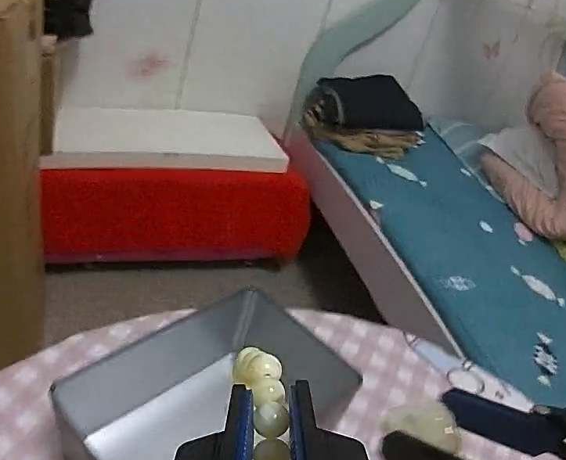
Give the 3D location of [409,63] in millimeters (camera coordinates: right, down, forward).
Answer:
(452, -607, 1637)

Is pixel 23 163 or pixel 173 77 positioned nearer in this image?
pixel 23 163

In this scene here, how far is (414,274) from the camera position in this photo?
1.03 meters

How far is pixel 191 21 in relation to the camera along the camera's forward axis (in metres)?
1.33

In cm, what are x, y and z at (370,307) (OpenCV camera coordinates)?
(28.3, 24.7, 152.4)

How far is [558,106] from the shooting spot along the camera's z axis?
4.460 feet

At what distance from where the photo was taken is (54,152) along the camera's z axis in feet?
3.64

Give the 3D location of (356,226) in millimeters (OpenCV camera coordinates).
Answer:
(189, -11, 1239)

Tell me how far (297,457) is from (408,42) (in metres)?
1.71

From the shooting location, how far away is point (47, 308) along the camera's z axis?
1.19 metres

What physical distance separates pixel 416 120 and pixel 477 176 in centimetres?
32.1

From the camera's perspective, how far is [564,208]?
1.27 meters

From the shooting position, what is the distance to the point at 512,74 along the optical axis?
1.79 meters

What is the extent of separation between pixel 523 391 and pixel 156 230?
3.238 ft

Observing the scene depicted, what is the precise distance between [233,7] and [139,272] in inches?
33.38

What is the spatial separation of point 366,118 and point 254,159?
361 mm

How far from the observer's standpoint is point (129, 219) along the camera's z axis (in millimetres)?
1240

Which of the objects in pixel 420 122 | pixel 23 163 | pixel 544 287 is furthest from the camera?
pixel 420 122

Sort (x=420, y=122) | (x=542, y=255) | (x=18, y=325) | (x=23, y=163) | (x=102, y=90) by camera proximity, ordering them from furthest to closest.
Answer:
(x=420, y=122), (x=102, y=90), (x=542, y=255), (x=18, y=325), (x=23, y=163)

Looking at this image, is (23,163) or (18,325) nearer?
(23,163)

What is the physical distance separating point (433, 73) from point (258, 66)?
2.193 ft

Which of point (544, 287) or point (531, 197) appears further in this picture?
point (531, 197)

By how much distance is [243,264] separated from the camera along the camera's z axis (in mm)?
1550
